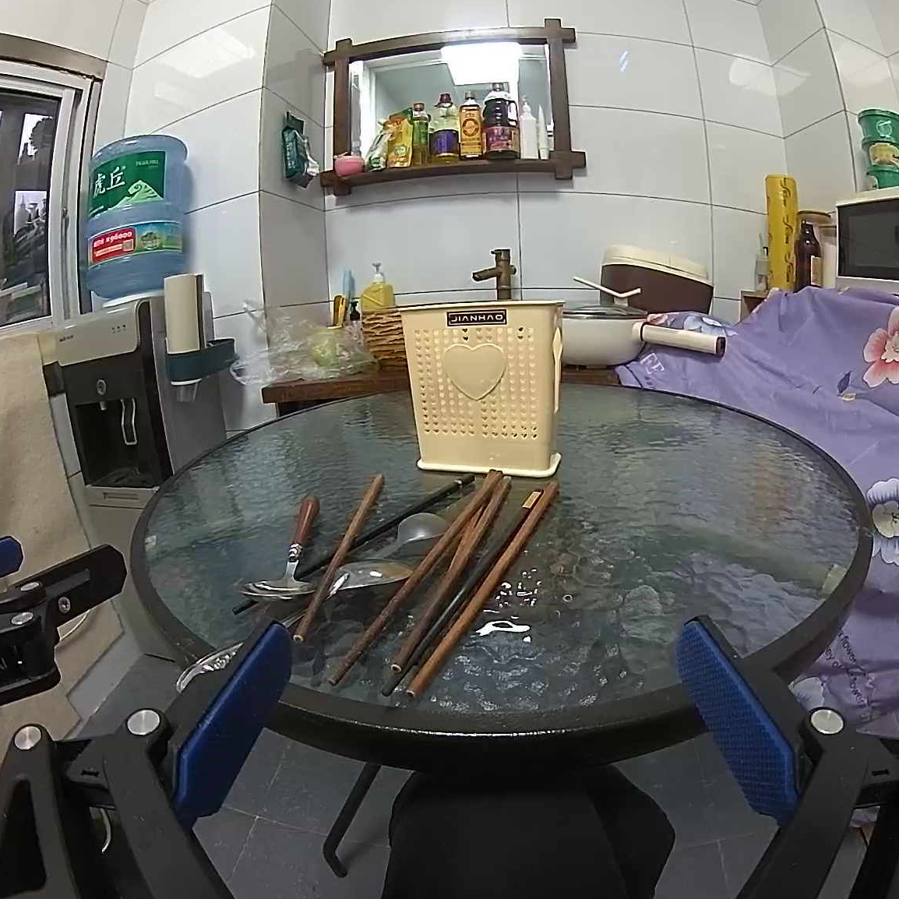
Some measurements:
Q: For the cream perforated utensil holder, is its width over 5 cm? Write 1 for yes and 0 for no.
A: 1
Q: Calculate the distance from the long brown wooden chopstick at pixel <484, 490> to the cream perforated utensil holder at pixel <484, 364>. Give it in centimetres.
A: 11.0 cm.
